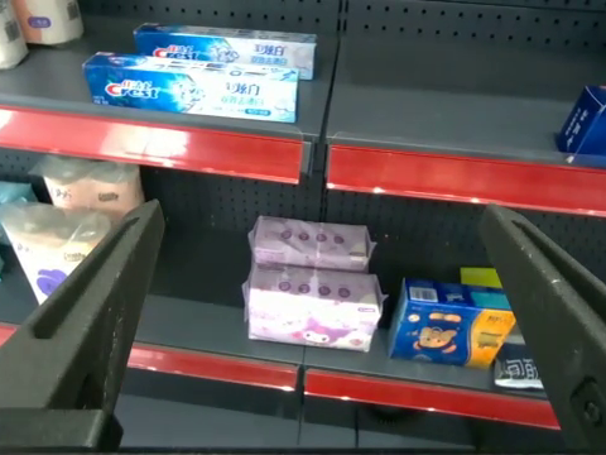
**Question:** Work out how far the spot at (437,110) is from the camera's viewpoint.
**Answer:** 43.0 cm

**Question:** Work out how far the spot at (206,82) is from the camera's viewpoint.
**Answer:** 37.3 cm

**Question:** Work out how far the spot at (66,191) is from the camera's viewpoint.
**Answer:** 64.4 cm

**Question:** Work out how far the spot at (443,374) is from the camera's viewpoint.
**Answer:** 64.0 cm

